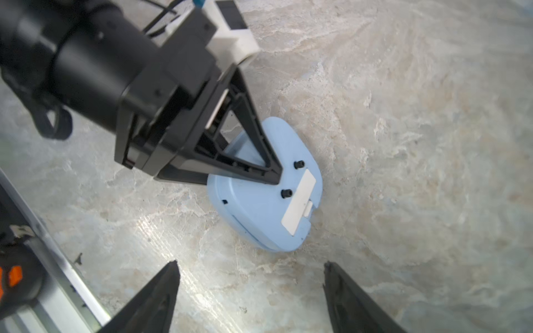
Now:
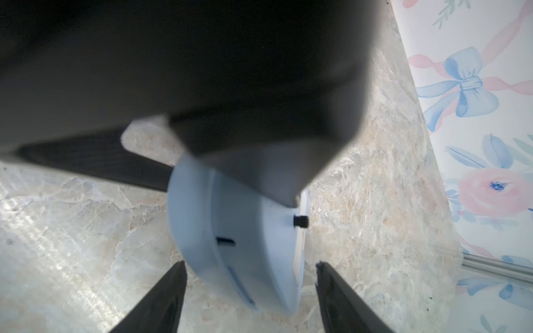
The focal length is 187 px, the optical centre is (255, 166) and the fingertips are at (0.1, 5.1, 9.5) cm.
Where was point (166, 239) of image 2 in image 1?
[230, 235]
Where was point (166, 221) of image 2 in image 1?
[226, 221]
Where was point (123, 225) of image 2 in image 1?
[201, 226]
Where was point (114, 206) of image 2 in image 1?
[194, 214]
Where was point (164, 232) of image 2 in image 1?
[227, 230]
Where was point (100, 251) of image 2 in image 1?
[191, 245]
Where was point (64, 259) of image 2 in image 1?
[173, 250]
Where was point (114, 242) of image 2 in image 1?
[197, 238]
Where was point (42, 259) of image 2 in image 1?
[164, 250]
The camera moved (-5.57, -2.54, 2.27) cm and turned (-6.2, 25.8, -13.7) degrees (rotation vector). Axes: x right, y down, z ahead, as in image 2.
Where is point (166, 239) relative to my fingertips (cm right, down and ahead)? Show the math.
In image 1: (230, 235)
Lens distortion: small
Corrected for the turn = (230, 235) rotated by (6.2, -25.8, 13.7) degrees = (118, 204)
Parallax in x = 118 − 166 = -48 px
Pixels from centre = 118 − 255 = -137 px
Depth = (focal length × move right − pixels from centre × move ahead) / parallax = (187 × (-5.57) − (-137) × 2.27) / (-48) = (-1041.59 − (-310.99)) / (-48) = -730.6 / (-48) = 15.2 cm
Right of the camera ≈ -7.1 cm
Down from the camera ≈ 5.5 cm
Offset = (right, down, depth) − fingertips = (-7.1, 5.5, 15.2) − (0.1, 5.1, 9.5) = (-7.2, 0.4, 5.7) cm
Between the fingers? no
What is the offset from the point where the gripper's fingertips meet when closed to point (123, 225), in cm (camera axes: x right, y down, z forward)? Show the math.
In image 1: (201, 226)
Lens distortion: small
Corrected for the turn = (201, 226) rotated by (6.2, -25.8, 13.7) degrees = (76, 189)
Parallax in x = 76 − 123 = -47 px
Pixels from centre = 76 − 255 = -179 px
Depth = (focal length × move right − pixels from centre × move ahead) / parallax = (187 × (-5.57) − (-179) × 2.27) / (-47) = (-1041.59 − (-406.33)) / (-47) = -635.26 / (-47) = 13.5 cm
Right of the camera ≈ -9.5 cm
Down from the camera ≈ 3.9 cm
Offset = (right, down, depth) − fingertips = (-9.5, 3.9, 13.5) − (0.1, 5.1, 9.5) = (-9.6, -1.2, 4.0) cm
Between the fingers? no
